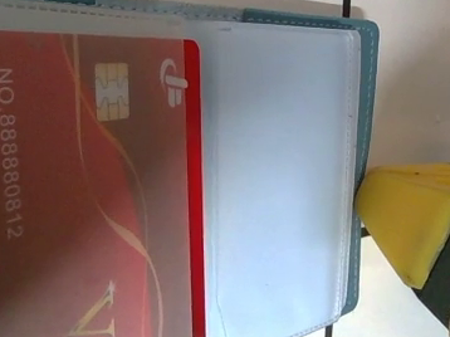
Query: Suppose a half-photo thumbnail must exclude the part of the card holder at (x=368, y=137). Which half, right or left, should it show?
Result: left
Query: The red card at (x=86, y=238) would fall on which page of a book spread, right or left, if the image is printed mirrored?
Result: right
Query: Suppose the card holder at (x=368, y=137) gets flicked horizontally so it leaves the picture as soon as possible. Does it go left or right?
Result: right
